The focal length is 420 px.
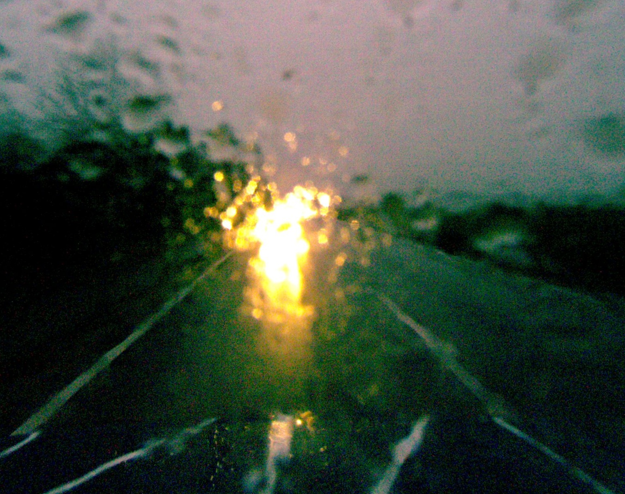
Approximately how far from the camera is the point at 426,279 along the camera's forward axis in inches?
359

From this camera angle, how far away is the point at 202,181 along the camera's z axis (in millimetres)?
31277

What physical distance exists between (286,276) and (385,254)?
500 cm

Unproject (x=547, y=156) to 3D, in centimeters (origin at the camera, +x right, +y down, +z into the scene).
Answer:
(133, -52, 245)

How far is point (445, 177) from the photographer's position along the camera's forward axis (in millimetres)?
2486

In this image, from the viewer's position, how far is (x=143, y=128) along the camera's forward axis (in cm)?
2567

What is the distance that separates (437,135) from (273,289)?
20.2 feet

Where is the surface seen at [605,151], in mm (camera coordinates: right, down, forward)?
(1595, -531, 2358)

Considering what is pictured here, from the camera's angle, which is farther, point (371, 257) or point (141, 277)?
point (371, 257)

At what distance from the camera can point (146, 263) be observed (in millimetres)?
13654

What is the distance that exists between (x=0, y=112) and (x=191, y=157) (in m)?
21.2

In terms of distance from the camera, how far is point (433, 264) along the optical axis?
37.6ft

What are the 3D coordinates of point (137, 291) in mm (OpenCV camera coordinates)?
(-3959, 990, 9172)

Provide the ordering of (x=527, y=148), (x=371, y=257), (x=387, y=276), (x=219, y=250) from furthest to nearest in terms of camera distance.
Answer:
1. (x=219, y=250)
2. (x=371, y=257)
3. (x=387, y=276)
4. (x=527, y=148)

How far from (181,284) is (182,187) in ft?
69.8

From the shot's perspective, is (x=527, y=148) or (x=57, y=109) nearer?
(x=527, y=148)

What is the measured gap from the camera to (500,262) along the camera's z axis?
1218cm

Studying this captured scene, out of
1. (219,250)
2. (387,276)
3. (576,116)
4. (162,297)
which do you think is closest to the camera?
(576,116)

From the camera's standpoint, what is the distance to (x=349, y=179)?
247cm

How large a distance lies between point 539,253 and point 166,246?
16087 mm

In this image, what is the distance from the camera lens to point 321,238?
18.9 m

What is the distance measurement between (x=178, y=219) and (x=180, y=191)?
2.92m

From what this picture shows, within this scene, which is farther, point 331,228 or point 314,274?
point 331,228
